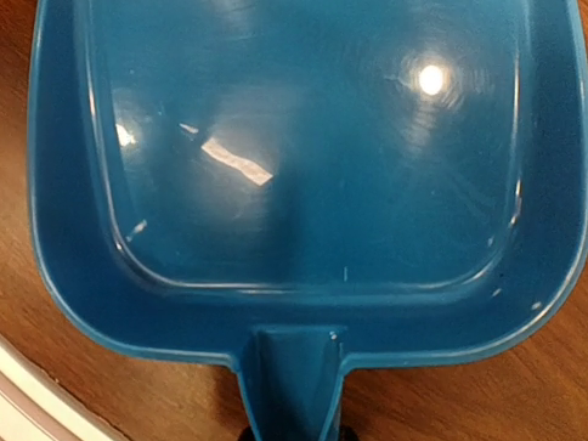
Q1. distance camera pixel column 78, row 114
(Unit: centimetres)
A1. 8.8 cm

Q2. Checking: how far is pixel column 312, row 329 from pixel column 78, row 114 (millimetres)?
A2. 73 mm

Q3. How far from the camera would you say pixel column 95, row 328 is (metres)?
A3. 0.073 m

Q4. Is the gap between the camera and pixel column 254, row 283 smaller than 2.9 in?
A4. no

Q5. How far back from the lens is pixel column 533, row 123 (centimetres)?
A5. 8.2 cm

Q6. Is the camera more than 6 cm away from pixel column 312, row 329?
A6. yes

